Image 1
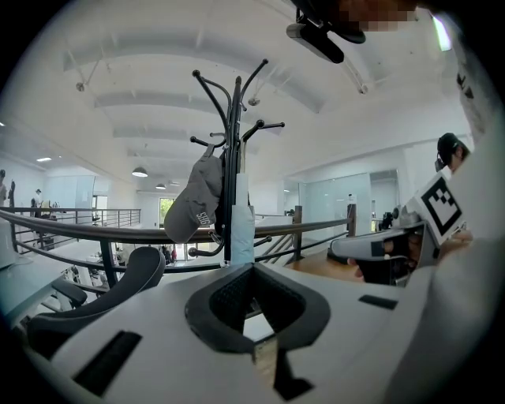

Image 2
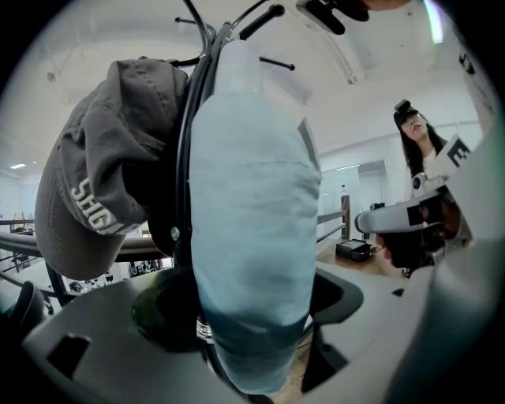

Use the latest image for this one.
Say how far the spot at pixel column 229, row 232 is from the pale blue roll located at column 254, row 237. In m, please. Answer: 0.013
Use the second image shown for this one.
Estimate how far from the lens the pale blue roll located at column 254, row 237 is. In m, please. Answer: 0.059
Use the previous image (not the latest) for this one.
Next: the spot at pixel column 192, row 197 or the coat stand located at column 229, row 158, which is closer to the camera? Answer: spot at pixel column 192, row 197
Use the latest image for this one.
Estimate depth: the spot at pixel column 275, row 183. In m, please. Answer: 0.060
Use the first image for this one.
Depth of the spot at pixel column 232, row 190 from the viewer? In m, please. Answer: 0.367
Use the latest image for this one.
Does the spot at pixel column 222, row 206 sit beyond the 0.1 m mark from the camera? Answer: no
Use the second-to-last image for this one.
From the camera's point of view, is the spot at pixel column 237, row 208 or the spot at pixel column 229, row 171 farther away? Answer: spot at pixel column 229, row 171
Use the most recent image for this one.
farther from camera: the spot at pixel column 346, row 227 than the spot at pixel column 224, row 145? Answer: yes
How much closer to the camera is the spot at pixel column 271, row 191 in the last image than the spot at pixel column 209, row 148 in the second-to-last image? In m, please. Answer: 0.283
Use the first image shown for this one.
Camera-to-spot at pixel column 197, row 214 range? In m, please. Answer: 0.318
